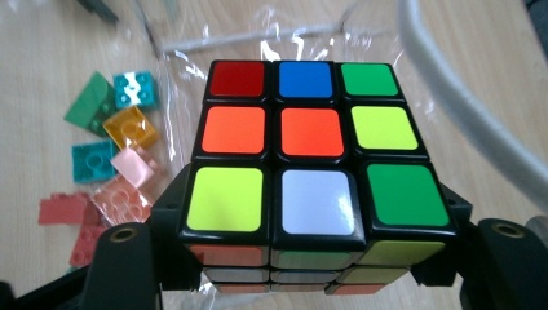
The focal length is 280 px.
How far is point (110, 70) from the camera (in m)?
0.268
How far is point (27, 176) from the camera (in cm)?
24.0
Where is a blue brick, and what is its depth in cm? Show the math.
Position in the image: (93, 169)
Endpoints: (72, 165), (110, 159)
Apparent span = √((110 - 72)² + (165 - 159)²) = 38 px
Real span ≈ 3.0 cm
Distance from the camera = focal length · real span / apparent span = 280 · 3.0 / 38 = 22.1 cm
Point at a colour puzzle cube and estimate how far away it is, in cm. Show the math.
Position in the image: (314, 213)
Endpoints: (189, 175), (436, 178)
Apparent span = √((436 - 189)² + (178 - 175)²) = 247 px
Real span ≈ 6.2 cm
Distance from the camera = focal length · real span / apparent span = 280 · 6.2 / 247 = 7.0 cm
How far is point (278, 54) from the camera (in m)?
0.289
